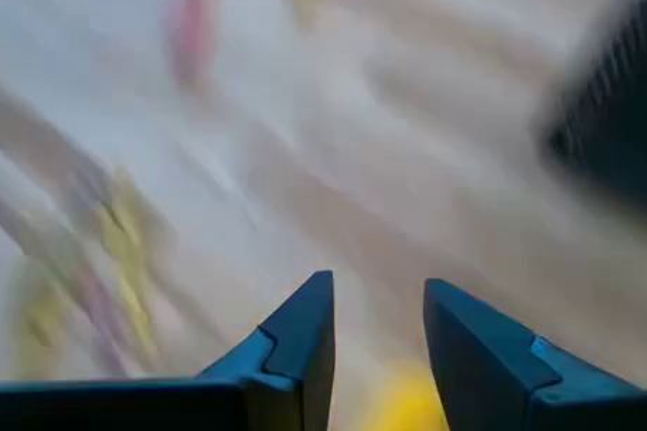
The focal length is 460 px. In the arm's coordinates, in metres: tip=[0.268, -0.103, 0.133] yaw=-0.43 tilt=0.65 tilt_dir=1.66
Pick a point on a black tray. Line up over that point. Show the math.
Black tray: pixel (626, 139)
Where the gripper would land: (463, 301)
Gap right in the image ≈ 0.082 m
Gap up in the image ≈ 0.078 m
Image right, in the arm's axes = (cos(yaw), sin(yaw)) = (cos(-0.43), sin(-0.43)) = (0.909, -0.417)
Image up, in the arm's axes = (-sin(yaw), cos(yaw)) = (0.417, 0.909)
Move = gap right × image right + gap up × image up = 0.082 × (0.909, -0.417) + 0.078 × (0.417, 0.909) = (0.107, 0.037) m
New position = tip + move = (0.268, -0.103) + (0.107, 0.037) = (0.375, -0.066) m
Length of the move = √(0.107² + 0.037²) = 0.113 m
Lined up already (within 0.02 m)? 0.113 ≥ 0.02, so no
